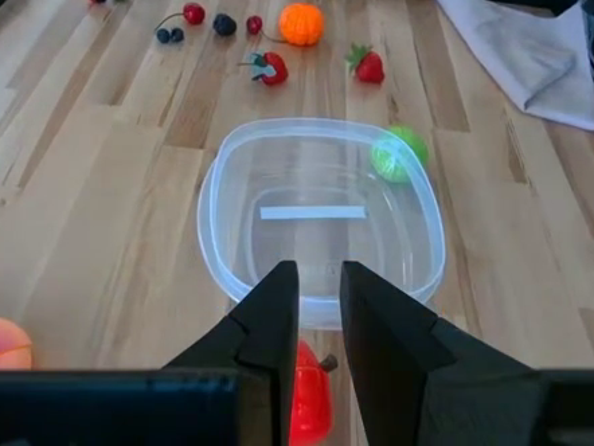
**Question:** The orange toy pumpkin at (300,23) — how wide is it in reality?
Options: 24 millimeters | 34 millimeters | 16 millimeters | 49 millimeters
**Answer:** 49 millimeters

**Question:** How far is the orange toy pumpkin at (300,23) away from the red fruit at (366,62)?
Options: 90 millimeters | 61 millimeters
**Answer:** 90 millimeters

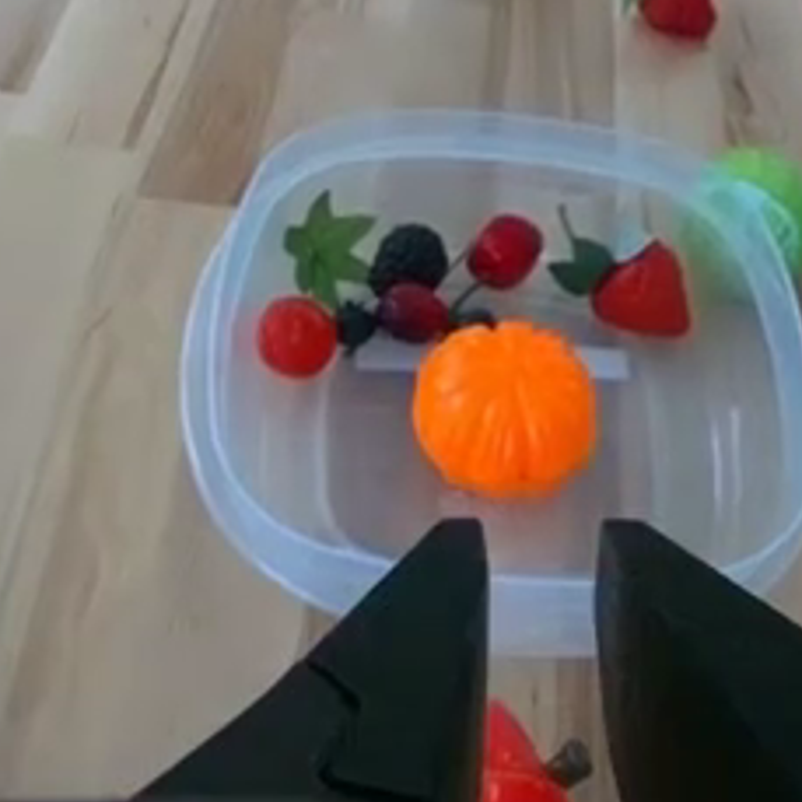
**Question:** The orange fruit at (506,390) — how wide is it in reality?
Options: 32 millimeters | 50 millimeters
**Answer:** 50 millimeters

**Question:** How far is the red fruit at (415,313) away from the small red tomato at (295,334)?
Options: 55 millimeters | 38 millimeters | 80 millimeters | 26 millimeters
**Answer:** 38 millimeters

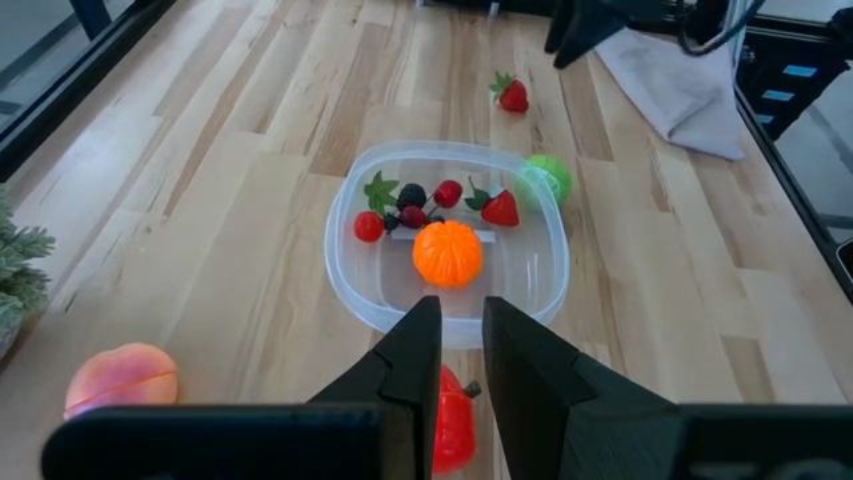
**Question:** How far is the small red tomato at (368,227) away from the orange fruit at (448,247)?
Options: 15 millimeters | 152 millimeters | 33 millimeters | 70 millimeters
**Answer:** 70 millimeters

